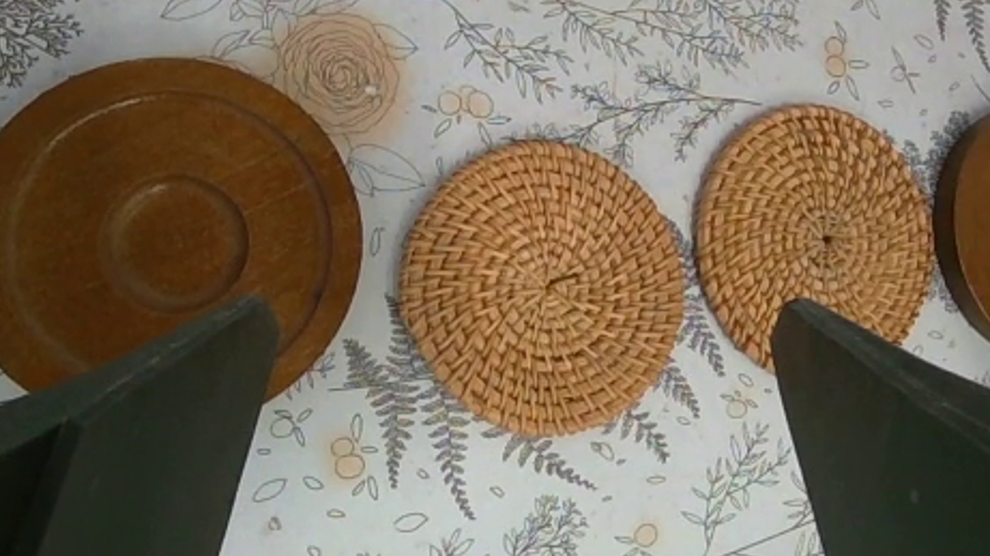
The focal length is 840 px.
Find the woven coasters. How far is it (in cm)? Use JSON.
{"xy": [540, 247], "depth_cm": 28.2}
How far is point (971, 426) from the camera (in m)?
0.089
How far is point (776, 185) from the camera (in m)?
0.315
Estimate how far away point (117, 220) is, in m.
0.239
